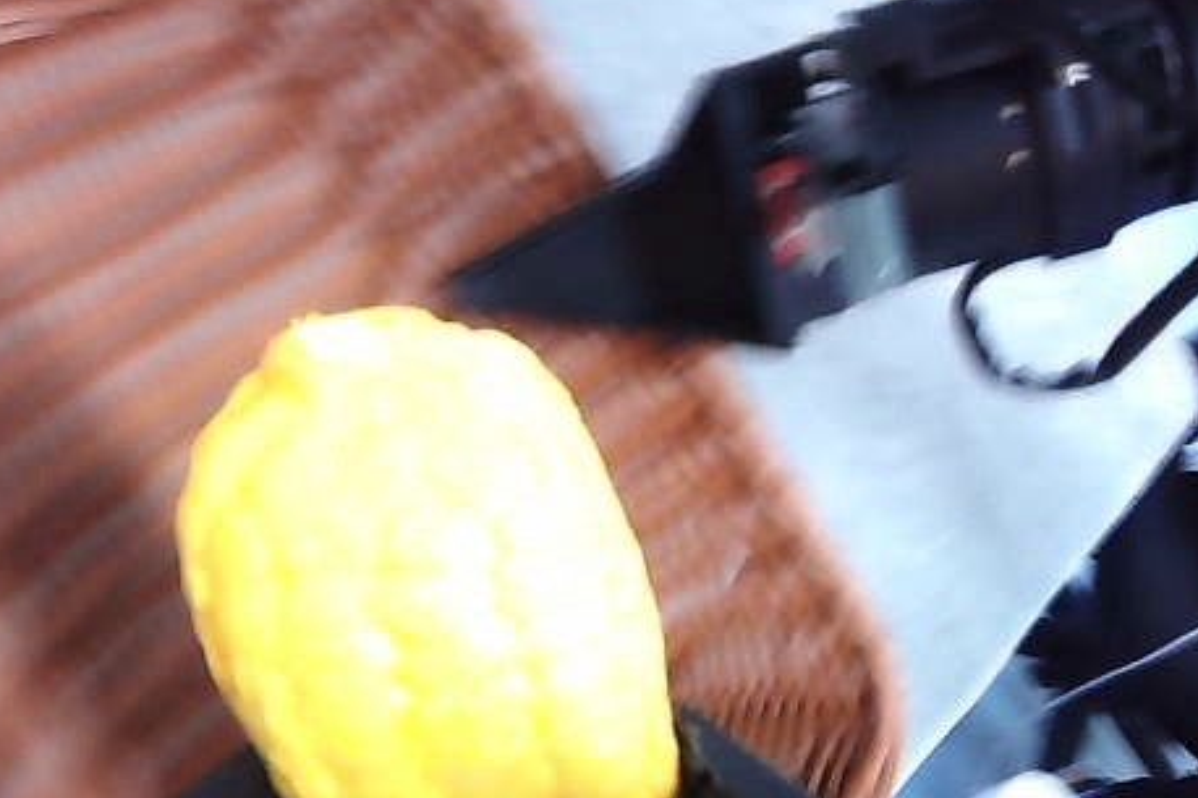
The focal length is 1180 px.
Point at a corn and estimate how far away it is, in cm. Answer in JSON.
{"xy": [435, 718], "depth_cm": 11.5}
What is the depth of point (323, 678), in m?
0.114
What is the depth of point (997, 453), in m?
0.512
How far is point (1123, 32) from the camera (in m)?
0.255
